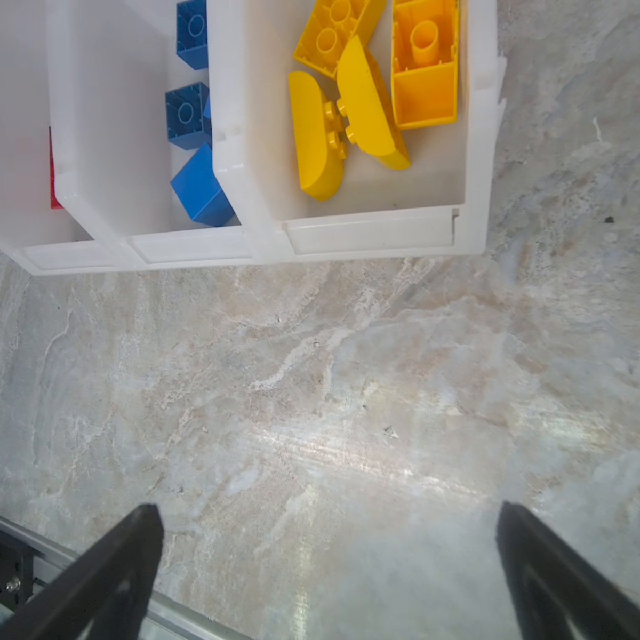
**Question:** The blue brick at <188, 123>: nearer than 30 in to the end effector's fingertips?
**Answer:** Yes.

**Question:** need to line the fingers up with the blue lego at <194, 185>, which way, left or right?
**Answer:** left

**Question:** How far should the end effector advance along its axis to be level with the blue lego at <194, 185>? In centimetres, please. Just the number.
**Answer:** 19.1

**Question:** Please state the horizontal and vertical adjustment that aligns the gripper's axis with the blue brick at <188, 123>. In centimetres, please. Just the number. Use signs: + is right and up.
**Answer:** -9.7, 8.9

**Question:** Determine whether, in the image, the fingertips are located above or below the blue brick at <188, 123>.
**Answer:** Below.

